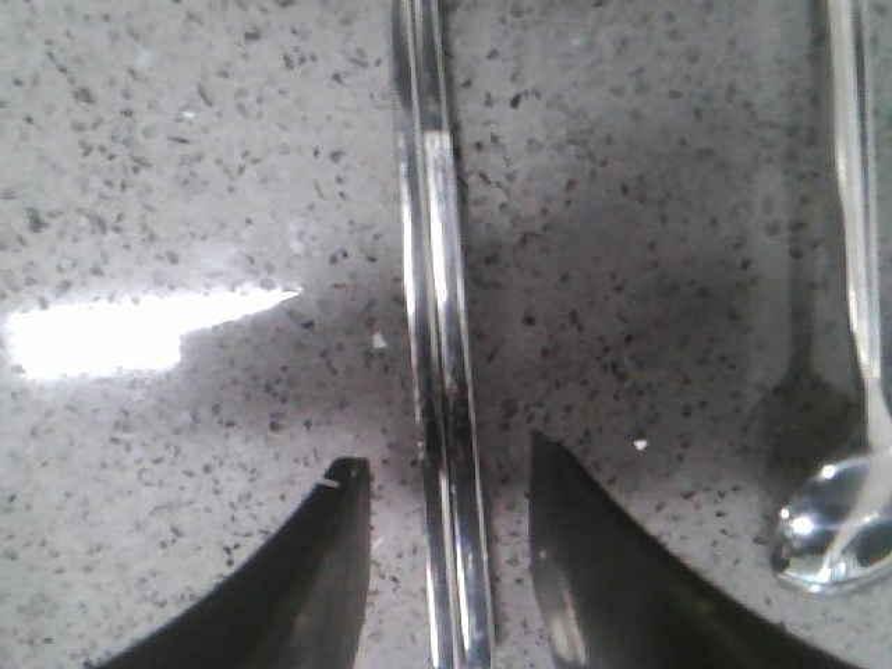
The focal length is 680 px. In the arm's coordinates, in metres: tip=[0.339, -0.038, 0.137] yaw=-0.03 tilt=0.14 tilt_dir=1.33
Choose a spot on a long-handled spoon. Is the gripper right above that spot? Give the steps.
Long-handled spoon: at (836, 524)
Spot straight below the gripper: (453, 446)
Offset right in the picture ≈ 0.078 m
Offset up in the picture ≈ -0.018 m
Picture right, in the arm's axes = (cos(yaw), sin(yaw)) = (cos(-0.03), sin(-0.03)) = (1.000, -0.030)
Picture up, in the arm's axes = (-sin(yaw), cos(yaw)) = (0.030, 1.000)
Move = offset right × picture right + offset up × picture up = 0.078 × (1.000, -0.030) + (-0.018) × (0.030, 1.000) = (0.077, -0.020) m
New position = tip + move = (0.339, -0.038) + (0.077, -0.020) = (0.416, -0.058) m
Distance to move = √(0.077² + (-0.020)²) = 0.080 m
Lined up (within 0.02 m)? 0.080 ≥ 0.02, so no
